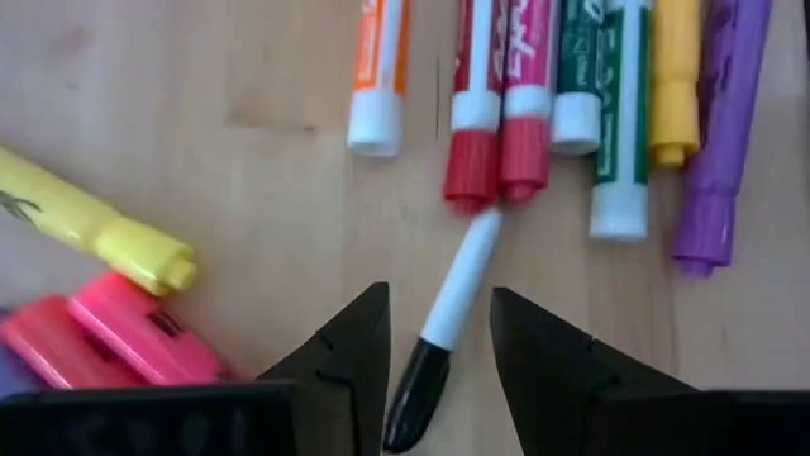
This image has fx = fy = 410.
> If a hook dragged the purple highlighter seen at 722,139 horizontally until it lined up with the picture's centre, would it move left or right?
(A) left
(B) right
(A)
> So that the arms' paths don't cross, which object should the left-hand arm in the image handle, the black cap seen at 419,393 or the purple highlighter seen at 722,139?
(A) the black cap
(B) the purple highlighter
(A)
